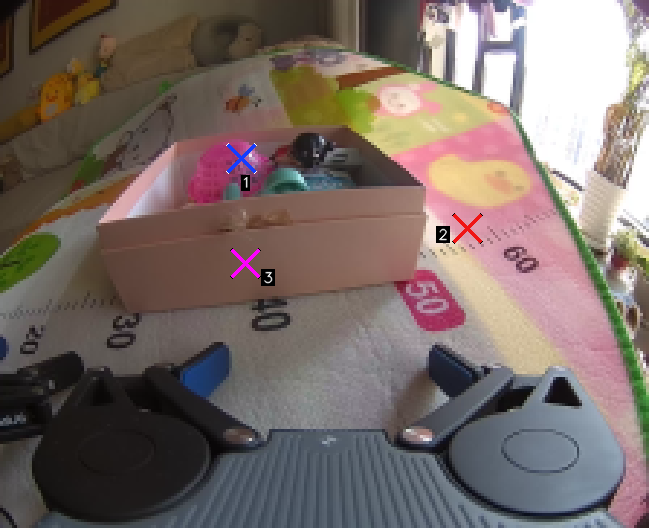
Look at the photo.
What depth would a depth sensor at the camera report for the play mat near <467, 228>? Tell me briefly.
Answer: Roughly 10.0 inches.
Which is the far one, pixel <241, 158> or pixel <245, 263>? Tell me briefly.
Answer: I'd go with pixel <241, 158>.
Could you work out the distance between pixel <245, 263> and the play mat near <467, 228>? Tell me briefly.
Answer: Looks like 7.8 inches.
